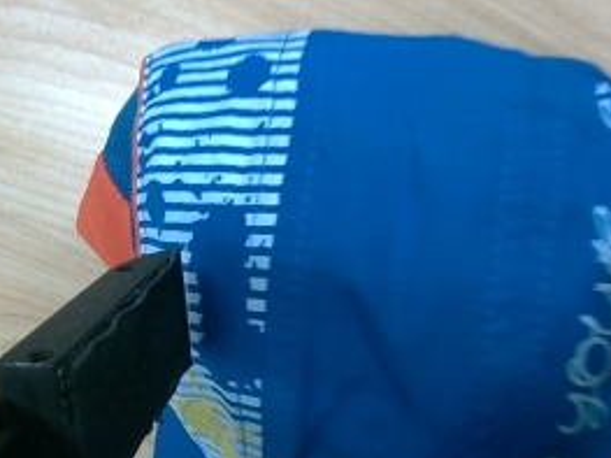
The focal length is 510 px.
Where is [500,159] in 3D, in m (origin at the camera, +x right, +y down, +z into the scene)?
(0.040, -0.014, 0.099)

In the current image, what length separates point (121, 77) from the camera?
0.213 meters

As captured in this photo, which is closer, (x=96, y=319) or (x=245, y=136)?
(x=96, y=319)

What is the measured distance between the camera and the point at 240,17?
0.212m

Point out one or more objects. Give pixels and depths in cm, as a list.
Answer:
- cap (391, 194): 10.1 cm

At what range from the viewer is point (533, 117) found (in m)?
0.100

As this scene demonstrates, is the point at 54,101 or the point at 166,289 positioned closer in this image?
the point at 166,289

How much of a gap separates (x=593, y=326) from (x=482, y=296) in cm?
2.0

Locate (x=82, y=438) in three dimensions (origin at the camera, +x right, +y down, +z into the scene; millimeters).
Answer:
(-27, 25, 64)

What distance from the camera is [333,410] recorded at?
0.105 m

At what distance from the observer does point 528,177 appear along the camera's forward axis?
97 mm

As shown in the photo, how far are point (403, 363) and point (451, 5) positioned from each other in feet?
0.532

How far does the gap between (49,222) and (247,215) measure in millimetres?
133

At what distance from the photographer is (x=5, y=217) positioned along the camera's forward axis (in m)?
0.209

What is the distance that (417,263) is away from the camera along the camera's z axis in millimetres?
98

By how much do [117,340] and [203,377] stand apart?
35 mm

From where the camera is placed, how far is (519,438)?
9.9cm

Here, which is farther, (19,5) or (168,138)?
(19,5)
